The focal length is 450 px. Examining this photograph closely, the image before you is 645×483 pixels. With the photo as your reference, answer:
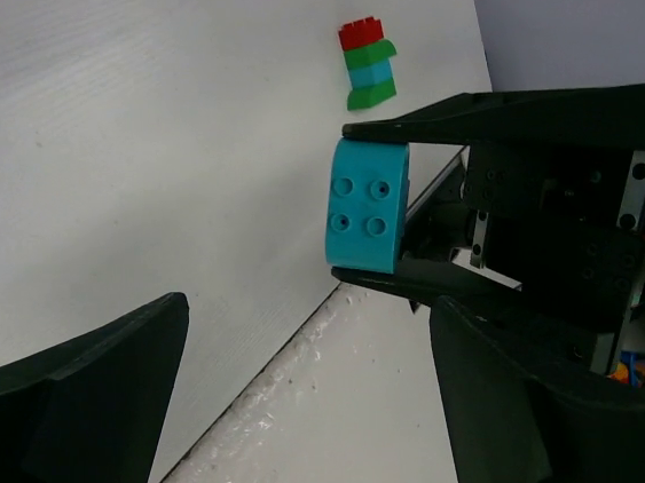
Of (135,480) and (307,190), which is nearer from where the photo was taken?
(135,480)

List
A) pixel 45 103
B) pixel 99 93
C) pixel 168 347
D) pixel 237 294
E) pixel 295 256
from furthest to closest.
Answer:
1. pixel 295 256
2. pixel 237 294
3. pixel 99 93
4. pixel 45 103
5. pixel 168 347

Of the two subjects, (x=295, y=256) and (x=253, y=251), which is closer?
(x=253, y=251)

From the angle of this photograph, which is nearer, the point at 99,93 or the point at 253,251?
the point at 99,93

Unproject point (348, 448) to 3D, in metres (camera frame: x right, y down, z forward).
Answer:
(0.032, 0.248, 0.529)

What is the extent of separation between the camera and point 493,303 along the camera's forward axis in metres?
0.200

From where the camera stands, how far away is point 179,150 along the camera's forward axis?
34.8 cm

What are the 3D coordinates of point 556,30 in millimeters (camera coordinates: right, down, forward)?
(335, -303, 643)

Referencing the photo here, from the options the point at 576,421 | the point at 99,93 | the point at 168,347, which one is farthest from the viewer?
the point at 99,93

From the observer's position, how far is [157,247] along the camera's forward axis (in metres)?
0.342

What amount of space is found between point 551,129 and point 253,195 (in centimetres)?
27.3

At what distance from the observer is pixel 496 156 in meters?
0.227

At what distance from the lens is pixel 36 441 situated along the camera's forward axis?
2.79 inches

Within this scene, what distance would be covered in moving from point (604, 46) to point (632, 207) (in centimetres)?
57.7

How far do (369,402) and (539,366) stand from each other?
49.5 centimetres

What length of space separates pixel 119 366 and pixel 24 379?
0.081 feet

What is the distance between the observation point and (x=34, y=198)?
282mm

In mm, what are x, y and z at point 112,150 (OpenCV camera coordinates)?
(-147, -64, 313)

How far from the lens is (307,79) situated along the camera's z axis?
0.433 m

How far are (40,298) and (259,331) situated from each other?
0.613 feet

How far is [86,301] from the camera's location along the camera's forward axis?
0.309 metres

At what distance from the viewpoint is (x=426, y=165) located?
1.939 ft

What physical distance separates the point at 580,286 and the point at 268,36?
1.079 feet
